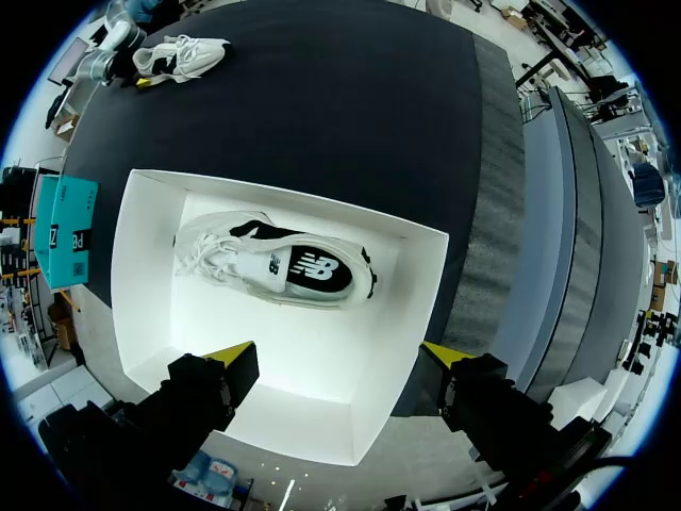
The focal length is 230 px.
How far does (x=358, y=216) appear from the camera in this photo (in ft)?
0.74

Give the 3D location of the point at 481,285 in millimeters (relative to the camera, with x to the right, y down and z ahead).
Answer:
(246, 43, 331)

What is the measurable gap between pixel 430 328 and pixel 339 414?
0.21 metres

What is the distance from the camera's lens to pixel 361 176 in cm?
31.6

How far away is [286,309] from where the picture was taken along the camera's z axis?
12.84 inches

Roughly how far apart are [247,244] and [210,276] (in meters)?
0.07

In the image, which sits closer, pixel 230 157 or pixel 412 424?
pixel 230 157

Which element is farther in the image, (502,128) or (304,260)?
(502,128)

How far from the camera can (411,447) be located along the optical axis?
1.136 ft

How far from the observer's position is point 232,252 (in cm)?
24.4

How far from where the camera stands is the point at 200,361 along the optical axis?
0.07m

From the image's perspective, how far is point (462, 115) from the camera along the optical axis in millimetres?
307

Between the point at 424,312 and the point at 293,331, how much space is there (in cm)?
20.9

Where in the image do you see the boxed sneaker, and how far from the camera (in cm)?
[283,262], 24.7 cm

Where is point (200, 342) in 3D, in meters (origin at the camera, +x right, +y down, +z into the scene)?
(-0.248, 0.146, 0.330)

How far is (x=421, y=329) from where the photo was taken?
0.619 ft

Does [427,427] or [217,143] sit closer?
[217,143]

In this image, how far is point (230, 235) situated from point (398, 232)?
203mm
